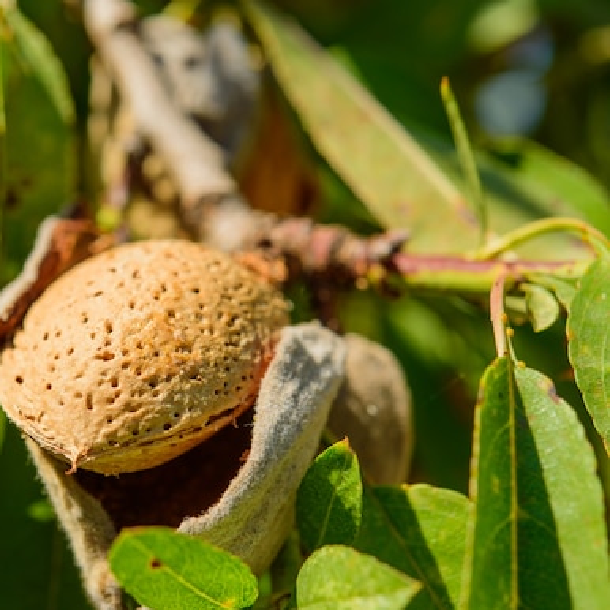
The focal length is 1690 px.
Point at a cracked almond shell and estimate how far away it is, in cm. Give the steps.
Position in the image: (138, 354)
Endpoints: (8, 414), (280, 294)
Apparent size = √((280 - 8)² + (414 - 294)²) = 297 px
Real size ≈ 2.8 cm
Distance from the camera = focal length × real size / apparent size = 1690 × 2.8 / 297 = 15.9 cm
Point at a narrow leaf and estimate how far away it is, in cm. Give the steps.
Position in the image: (465, 157)
Endpoints: (444, 78), (484, 240)
Apparent size = √((484 - 444)² + (240 - 78)²) = 167 px
Real size ≈ 1.9 cm
Distance from the camera = focal length × real size / apparent size = 1690 × 1.9 / 167 = 19.2 cm
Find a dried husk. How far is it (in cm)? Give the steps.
Position in the image: (239, 501)
Endpoints: (90, 596), (343, 372)
Apparent size = √((343 - 90)² + (596 - 372)²) = 338 px
Real size ≈ 3.2 cm
Distance from the camera = focal length × real size / apparent size = 1690 × 3.2 / 338 = 16.0 cm
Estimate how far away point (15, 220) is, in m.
0.206
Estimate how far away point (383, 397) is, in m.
0.183
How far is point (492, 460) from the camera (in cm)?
15.3
